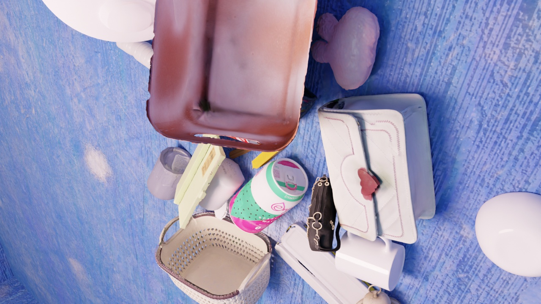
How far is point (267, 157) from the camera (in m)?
0.708
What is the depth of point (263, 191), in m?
0.675
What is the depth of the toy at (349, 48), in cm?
53.2
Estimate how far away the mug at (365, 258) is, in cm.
62.7
